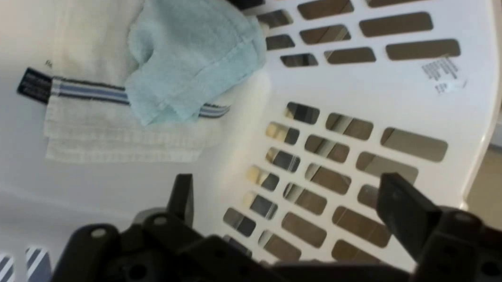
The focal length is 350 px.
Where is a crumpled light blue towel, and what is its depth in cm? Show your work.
Location: (197, 49)
Opposite edges: (125, 93), (235, 7)
Size in the image = sqrt((235 - 125)**2 + (93 - 7)**2) = 140 px
Real size ~ 13.7 cm
Distance from the camera = focal length * real size / size in the image = 350 * 13.7 / 140 = 34.2 cm
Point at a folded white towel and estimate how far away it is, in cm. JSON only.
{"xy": [89, 120], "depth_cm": 34.5}
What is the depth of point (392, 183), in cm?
14.8
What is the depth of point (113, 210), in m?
0.405
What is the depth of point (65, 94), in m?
0.327
